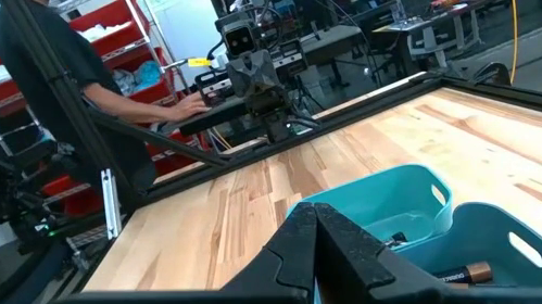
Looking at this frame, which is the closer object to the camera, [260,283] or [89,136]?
[260,283]

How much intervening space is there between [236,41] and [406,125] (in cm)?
33.3

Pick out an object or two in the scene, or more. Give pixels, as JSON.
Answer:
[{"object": "person", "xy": [68, 52]}]

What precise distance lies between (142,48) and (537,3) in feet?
11.563

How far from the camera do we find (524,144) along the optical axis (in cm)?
43.1

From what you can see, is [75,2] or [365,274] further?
[75,2]

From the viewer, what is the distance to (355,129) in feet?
2.352

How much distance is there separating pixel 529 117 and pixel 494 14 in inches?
130.67

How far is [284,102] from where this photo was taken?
73.1cm

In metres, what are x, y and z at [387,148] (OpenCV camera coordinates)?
(0.192, -0.006, 0.577)

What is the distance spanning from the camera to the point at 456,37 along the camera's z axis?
8.932ft

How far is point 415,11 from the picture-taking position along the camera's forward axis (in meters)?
2.877

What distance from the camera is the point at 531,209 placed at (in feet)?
1.073

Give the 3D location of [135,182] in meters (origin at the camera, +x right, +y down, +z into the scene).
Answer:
(-0.304, 0.070, 0.802)

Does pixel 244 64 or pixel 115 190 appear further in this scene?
pixel 115 190

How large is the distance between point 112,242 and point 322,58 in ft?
2.810

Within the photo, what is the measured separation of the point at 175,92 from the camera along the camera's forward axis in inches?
98.44

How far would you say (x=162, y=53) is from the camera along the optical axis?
99.84 inches
